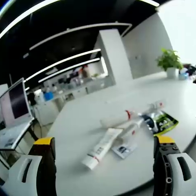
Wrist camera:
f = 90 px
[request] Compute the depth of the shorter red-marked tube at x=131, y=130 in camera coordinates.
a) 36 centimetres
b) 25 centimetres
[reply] b
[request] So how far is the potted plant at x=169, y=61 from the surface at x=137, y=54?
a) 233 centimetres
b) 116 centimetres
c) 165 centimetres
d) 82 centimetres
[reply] a
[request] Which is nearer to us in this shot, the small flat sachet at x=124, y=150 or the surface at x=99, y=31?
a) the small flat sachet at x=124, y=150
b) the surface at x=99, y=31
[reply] a
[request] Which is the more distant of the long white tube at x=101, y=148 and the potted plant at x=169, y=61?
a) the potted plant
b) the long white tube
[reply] a
